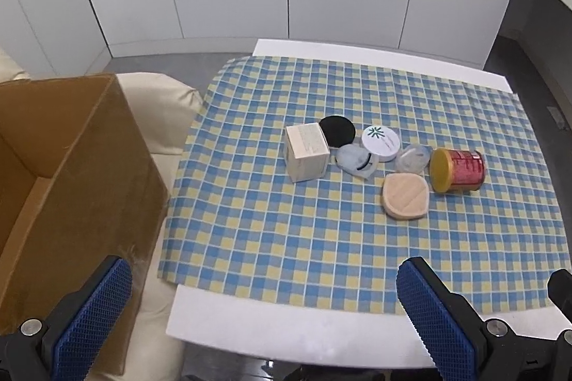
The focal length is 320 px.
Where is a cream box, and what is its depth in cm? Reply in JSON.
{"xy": [307, 152], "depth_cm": 37.1}
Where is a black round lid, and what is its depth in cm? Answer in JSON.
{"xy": [338, 130], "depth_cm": 44.3}
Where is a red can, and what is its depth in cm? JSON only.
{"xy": [458, 170], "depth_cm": 34.5}
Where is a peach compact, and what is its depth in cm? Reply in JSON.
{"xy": [405, 195], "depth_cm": 36.7}
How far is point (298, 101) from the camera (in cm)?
49.6
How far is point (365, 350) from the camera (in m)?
0.284
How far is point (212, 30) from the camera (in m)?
1.278
